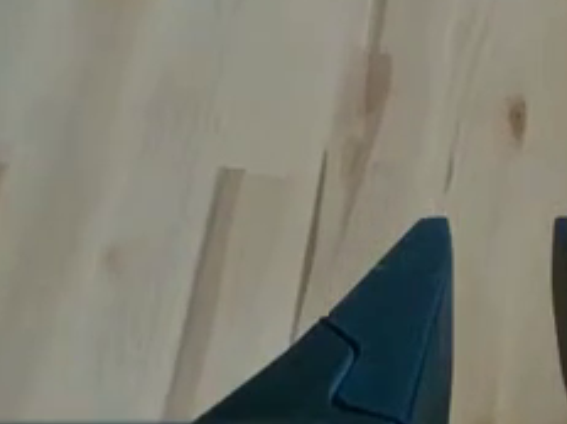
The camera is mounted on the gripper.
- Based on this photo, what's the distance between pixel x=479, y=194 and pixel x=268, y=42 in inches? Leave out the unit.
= 4.7
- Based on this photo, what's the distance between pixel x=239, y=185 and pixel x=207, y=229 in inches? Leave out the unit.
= 0.9
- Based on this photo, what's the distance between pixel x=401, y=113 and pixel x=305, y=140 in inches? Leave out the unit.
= 1.7
